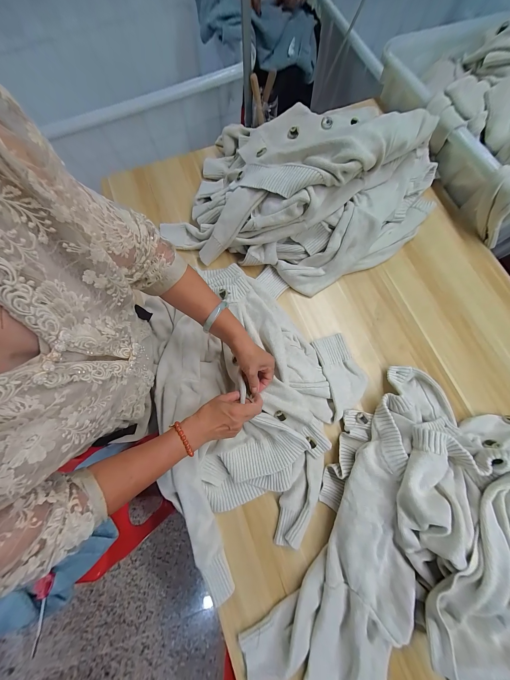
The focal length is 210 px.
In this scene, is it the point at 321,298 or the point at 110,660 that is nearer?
the point at 321,298

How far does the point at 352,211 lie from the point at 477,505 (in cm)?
65.4

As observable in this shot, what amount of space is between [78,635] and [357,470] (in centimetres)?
157.0

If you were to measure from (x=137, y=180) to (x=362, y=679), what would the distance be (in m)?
1.294

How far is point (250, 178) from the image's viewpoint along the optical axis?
52.6 centimetres

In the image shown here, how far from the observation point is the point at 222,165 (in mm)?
651

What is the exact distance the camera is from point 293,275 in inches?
22.08

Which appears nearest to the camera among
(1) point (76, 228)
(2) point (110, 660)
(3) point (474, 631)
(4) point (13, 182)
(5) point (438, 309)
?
(4) point (13, 182)

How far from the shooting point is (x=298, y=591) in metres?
0.438

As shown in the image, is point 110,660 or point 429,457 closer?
point 429,457

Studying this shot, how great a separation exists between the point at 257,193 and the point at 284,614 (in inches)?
34.89

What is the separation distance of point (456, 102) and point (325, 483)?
3.499 feet

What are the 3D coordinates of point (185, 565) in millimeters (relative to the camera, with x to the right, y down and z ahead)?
(-334, 1084, 1031)

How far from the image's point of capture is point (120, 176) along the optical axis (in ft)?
2.222

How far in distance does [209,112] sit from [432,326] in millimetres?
1081

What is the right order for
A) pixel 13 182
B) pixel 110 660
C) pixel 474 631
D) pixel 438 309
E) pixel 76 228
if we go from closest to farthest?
pixel 13 182 → pixel 76 228 → pixel 474 631 → pixel 438 309 → pixel 110 660

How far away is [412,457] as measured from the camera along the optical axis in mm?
411

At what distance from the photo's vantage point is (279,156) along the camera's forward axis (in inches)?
19.47

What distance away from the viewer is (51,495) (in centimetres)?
25.3

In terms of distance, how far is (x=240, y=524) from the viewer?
46.2 centimetres

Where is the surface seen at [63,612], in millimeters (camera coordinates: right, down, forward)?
(-892, 1268, 997)

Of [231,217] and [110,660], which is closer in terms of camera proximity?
[231,217]

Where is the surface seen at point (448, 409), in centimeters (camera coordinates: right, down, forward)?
(44.7, 16.1, 49.5)
